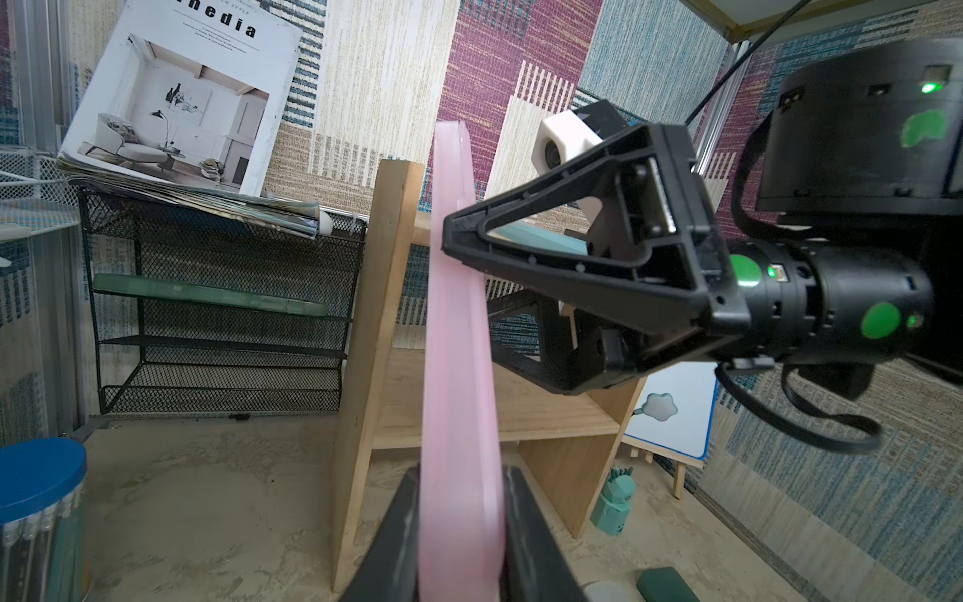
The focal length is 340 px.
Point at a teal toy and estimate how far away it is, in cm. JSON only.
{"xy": [613, 504], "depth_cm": 58.1}
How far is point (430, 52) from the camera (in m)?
0.57
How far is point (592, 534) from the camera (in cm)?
57.5
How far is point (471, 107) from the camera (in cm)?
62.7
